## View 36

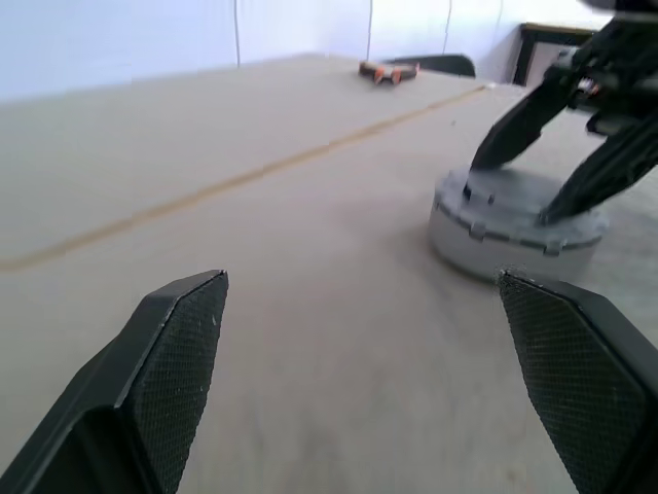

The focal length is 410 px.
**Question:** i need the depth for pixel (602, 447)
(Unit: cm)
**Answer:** 6.4cm

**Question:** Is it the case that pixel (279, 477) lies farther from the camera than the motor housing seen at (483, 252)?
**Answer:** no

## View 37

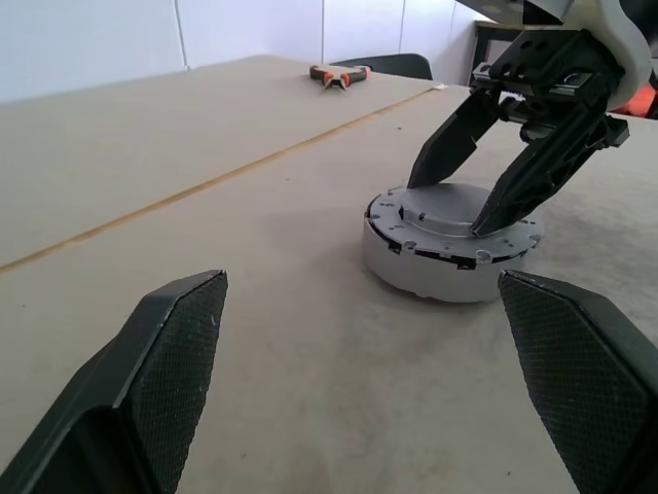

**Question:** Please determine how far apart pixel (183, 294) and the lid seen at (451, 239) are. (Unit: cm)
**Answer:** 16.0cm

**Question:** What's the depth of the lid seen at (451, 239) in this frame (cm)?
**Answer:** 20.9cm

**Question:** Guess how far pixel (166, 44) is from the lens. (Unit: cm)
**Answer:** 70.0cm

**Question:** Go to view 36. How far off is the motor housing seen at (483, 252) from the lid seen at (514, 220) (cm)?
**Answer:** 2.3cm

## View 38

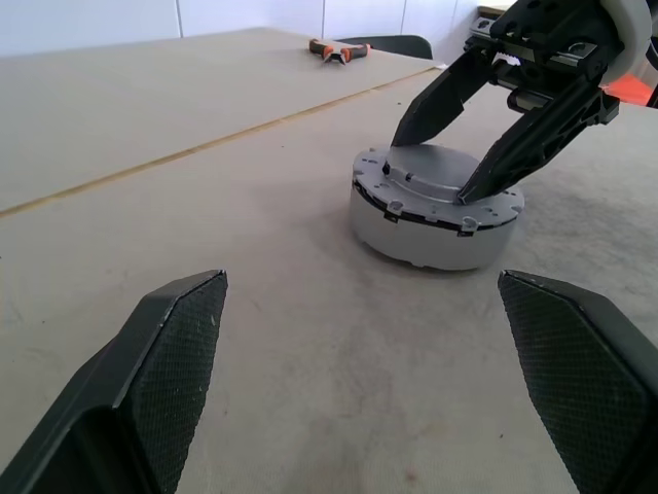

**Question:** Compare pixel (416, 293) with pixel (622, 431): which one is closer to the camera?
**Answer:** pixel (622, 431)

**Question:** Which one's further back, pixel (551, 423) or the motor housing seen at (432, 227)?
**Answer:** the motor housing seen at (432, 227)

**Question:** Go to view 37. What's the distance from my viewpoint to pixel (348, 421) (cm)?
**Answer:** 15.9cm

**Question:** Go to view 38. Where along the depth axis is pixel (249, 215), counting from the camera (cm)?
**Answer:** 25.0cm

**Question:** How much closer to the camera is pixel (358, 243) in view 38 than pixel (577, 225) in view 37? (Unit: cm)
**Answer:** 5.1cm

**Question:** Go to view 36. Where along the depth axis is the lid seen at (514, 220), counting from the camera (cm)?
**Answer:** 21.4cm

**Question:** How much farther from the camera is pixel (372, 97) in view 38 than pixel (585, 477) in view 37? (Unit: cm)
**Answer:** 39.5cm

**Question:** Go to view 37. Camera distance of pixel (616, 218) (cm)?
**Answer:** 29.8cm

